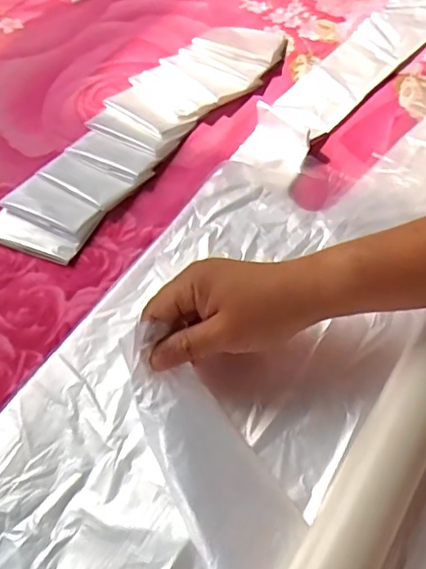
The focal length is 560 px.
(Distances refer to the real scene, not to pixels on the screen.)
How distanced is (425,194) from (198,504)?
11.27 inches

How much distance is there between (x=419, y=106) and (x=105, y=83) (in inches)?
11.95

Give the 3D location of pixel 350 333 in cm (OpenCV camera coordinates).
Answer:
(9.4, 3.3, 38.4)

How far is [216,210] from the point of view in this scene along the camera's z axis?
0.452m

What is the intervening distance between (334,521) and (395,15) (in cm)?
49.9

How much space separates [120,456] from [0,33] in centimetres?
50.1

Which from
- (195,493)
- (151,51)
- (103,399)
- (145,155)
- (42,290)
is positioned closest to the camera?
(195,493)

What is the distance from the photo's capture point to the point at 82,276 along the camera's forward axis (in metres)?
0.431

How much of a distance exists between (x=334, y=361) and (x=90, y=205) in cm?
23.0

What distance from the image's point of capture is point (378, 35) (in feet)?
1.798

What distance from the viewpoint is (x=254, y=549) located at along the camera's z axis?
0.314 metres

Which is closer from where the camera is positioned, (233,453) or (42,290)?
(233,453)

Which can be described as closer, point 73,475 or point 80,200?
point 73,475

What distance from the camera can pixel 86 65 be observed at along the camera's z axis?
56.5cm

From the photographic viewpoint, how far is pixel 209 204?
0.455m

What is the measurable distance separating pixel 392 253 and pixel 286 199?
14.9 centimetres

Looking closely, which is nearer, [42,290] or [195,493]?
[195,493]

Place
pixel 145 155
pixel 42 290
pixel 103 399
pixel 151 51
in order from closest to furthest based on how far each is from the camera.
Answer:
pixel 103 399
pixel 42 290
pixel 145 155
pixel 151 51

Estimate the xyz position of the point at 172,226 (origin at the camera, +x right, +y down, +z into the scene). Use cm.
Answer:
(-3.3, -4.7, 44.7)

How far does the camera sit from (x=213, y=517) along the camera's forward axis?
0.319 metres

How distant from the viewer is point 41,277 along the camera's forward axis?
43.5cm

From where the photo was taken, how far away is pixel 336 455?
1.136ft

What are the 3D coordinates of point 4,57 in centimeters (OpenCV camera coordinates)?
(-22.1, -24.0, 58.7)
